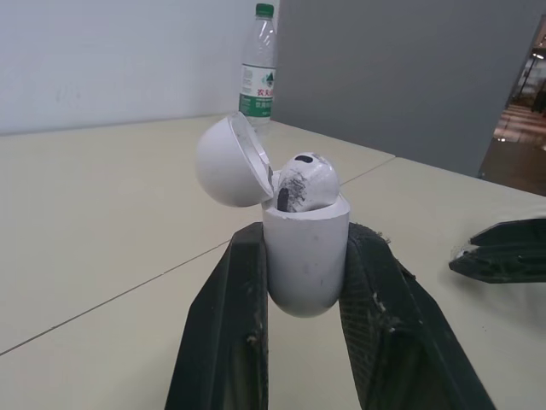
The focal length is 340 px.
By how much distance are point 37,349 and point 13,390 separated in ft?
0.075

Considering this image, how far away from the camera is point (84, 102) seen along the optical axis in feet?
1.830

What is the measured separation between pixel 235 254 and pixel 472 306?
248 mm

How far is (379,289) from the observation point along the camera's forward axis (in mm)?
64

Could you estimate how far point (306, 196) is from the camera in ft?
0.237

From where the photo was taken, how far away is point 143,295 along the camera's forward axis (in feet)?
0.742

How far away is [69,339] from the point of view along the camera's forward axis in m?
0.188

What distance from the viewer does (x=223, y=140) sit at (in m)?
0.072

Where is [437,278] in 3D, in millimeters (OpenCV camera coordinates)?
(136, 60, 278)

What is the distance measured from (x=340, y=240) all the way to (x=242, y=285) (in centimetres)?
2.4

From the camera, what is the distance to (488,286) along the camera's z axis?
277mm

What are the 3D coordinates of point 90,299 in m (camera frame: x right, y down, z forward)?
(-0.120, 0.060, 0.218)

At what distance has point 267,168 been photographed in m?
0.078

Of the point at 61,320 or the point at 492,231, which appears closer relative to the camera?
the point at 61,320

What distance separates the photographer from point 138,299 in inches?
8.75

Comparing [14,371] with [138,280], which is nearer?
[14,371]

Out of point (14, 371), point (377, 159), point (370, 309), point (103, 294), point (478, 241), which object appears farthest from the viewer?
point (377, 159)

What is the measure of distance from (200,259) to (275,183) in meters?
0.209

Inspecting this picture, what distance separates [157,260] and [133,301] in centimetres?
4.8

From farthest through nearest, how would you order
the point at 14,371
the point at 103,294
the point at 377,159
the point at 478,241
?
the point at 377,159 > the point at 478,241 > the point at 103,294 > the point at 14,371

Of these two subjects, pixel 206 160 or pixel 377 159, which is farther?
pixel 377 159

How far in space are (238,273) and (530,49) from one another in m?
0.877

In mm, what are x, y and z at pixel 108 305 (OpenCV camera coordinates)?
(-106, 63, 215)
